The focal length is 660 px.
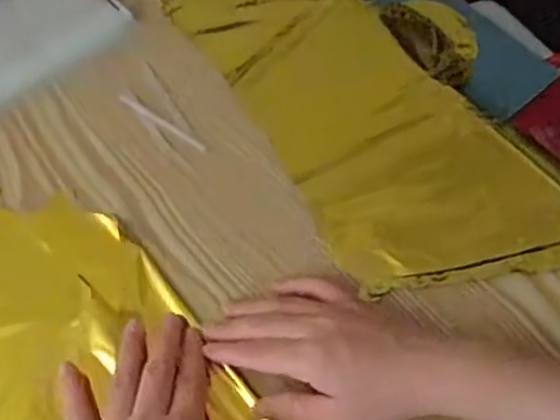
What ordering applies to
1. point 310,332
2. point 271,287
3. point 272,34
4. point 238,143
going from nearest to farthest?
point 310,332, point 271,287, point 238,143, point 272,34

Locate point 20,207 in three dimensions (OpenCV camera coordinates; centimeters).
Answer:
(-17.9, -0.2, 47.5)

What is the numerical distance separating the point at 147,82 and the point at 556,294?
0.34 metres

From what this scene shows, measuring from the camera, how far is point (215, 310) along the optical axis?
1.406ft

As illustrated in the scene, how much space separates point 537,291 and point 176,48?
337mm

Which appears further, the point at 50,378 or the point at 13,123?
the point at 13,123

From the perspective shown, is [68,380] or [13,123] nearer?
[68,380]

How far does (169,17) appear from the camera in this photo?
1.839 ft

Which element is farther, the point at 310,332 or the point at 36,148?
the point at 36,148

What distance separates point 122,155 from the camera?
0.49 m

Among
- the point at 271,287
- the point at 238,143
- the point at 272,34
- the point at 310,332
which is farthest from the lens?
the point at 272,34

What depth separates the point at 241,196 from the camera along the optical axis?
1.546 feet

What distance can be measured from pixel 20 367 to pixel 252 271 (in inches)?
6.05

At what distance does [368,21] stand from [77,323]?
0.33 m

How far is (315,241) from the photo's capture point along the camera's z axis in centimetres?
45.1

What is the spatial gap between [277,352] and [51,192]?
0.21 m

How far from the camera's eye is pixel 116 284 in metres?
0.43

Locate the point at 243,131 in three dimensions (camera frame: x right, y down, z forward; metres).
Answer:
(-0.026, -0.059, 0.498)

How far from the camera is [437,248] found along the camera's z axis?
44.1 centimetres

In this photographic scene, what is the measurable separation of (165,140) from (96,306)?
137 mm

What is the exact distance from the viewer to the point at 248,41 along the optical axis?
0.55 metres

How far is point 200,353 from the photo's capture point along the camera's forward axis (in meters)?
0.40

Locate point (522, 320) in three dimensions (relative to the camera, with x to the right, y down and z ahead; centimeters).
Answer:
(15.8, 7.2, 41.4)
